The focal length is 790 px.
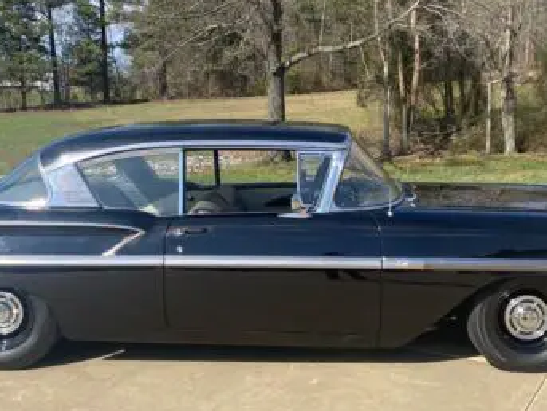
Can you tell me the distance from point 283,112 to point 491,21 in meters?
6.03

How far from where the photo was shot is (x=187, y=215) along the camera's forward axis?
4362 mm

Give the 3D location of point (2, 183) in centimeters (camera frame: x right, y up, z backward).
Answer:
(-160, 13, -465)

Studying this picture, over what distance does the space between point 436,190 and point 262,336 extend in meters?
1.60

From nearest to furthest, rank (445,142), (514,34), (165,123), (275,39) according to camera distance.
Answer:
1. (165,123)
2. (275,39)
3. (514,34)
4. (445,142)

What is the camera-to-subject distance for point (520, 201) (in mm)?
4688

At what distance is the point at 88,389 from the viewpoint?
417 cm

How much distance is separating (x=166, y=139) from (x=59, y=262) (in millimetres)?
901

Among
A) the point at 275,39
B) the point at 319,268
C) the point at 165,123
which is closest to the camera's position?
the point at 319,268

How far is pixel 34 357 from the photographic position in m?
4.46

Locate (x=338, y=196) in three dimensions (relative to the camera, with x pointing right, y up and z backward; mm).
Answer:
(360, 49, -4326)

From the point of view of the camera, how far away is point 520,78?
75.1 ft

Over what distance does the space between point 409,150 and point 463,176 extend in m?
8.55

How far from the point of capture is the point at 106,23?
2531 inches

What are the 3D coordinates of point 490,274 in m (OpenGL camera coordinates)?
(1.14, -0.36, -4.15)

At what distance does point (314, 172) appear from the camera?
4.40 meters

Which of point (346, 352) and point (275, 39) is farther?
point (275, 39)

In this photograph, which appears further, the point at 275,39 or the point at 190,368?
the point at 275,39

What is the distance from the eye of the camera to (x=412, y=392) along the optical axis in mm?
4045

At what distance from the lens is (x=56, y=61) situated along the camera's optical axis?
66123mm

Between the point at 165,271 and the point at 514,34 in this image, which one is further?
the point at 514,34

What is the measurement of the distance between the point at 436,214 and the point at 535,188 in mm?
1294

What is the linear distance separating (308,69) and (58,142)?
32381mm
